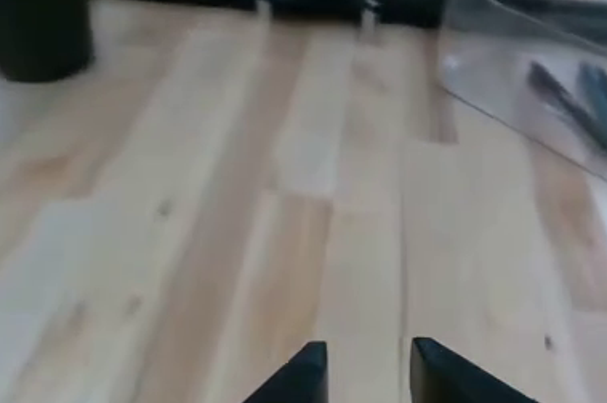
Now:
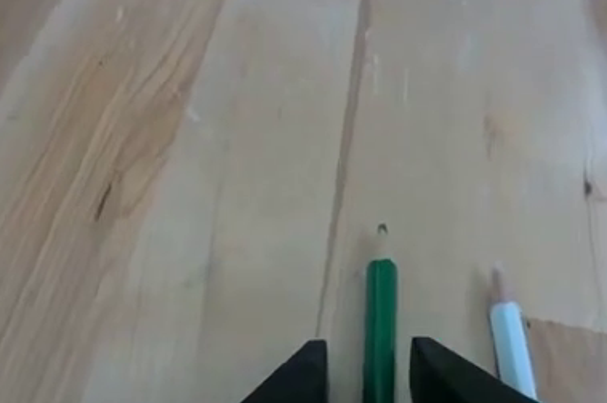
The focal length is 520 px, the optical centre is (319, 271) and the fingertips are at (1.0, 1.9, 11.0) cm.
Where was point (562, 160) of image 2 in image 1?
[531, 329]
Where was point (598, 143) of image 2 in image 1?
[552, 311]
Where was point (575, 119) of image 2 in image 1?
[536, 299]
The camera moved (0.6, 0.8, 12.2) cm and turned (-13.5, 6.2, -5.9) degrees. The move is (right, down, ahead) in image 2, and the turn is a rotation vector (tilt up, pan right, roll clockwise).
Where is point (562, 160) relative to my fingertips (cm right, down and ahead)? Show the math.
Match in image 1: (531, 329)
Lens distortion: small
Without the rotation = (531, 329) rotated by (13.5, -6.2, 5.9) degrees = (467, 224)
Parallax in x = 467 - 562 = -95 px
Pixels from centre = 467 - 319 = 148 px
Depth = (focal length * move right - pixels from centre * move ahead) / parallax = (520 * 0.6 - 148 * 12.2) / (-95) = (312 - 1805.6) / (-95) = -1493.6 / (-95) = 15.7 cm
Right of the camera = (x - centre x) * depth / focal length = (562 - 319) * 15.7 / 520 = 7.3 cm
Down from the camera = (y - centre y) * depth / focal length = (160 - 271) * 15.7 / 520 = -3.4 cm
Offset = (right, down, depth) - fingertips = (7.3, -3.4, 15.7) - (1.0, 1.9, 11.0) = (6.3, -5.3, 4.7) cm
If I closed now, would that point be between the fingertips? no
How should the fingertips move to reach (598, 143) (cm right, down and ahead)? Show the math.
Match in image 1: (552, 311)
Lens distortion: small
Without the rotation = (552, 311) rotated by (13.5, -6.2, 5.9) degrees = (489, 209)
Parallax in x = 489 - 598 = -109 px
Pixels from centre = 489 - 319 = 170 px
Depth = (focal length * move right - pixels from centre * move ahead) / parallax = (520 * 0.6 - 170 * 12.2) / (-109) = (312 - 2074) / (-109) = -1762 / (-109) = 16.2 cm
Right of the camera = (x - centre x) * depth / focal length = (598 - 319) * 16.2 / 520 = 8.7 cm
Down from the camera = (y - centre y) * depth / focal length = (143 - 271) * 16.2 / 520 = -4.0 cm
Offset = (right, down, depth) - fingertips = (8.7, -4.0, 16.2) - (1.0, 1.9, 11.0) = (7.7, -5.9, 5.2) cm
If I closed now, would that point be between the fingertips? no
